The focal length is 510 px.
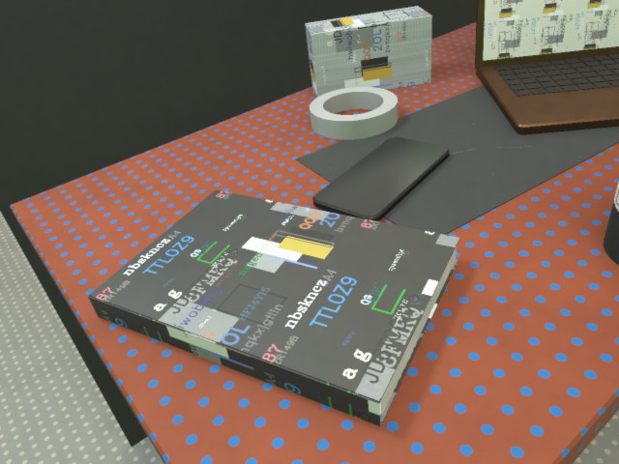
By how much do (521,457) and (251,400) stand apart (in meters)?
0.160

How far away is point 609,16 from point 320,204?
1.689 ft

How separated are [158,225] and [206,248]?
0.348 ft

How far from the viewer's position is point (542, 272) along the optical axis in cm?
39.1

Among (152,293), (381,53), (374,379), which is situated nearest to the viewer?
(374,379)

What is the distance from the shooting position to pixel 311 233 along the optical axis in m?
0.428

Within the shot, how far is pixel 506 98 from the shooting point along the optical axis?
63.1cm

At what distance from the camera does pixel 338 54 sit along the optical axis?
0.698 m

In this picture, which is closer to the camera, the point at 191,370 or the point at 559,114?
the point at 191,370

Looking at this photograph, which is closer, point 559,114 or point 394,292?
point 394,292

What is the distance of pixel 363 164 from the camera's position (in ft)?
1.781

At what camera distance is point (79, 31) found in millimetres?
783

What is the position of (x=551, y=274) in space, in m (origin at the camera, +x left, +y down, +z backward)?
(-0.183, 0.032, -0.388)

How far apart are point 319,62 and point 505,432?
546 mm

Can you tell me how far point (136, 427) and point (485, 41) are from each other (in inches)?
42.02

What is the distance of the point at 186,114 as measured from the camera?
0.946 m

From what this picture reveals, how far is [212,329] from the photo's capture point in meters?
0.350

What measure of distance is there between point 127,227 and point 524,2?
58.9 centimetres

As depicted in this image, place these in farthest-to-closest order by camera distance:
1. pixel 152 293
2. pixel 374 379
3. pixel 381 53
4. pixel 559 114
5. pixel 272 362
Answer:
pixel 381 53 > pixel 559 114 > pixel 152 293 > pixel 272 362 > pixel 374 379

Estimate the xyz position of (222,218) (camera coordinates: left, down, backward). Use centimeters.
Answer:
(7.8, -1.2, -46.3)

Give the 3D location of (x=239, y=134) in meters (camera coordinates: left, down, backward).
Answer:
(0.091, -0.127, -0.668)

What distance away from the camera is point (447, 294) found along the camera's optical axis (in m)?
0.383

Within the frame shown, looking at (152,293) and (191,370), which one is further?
(152,293)
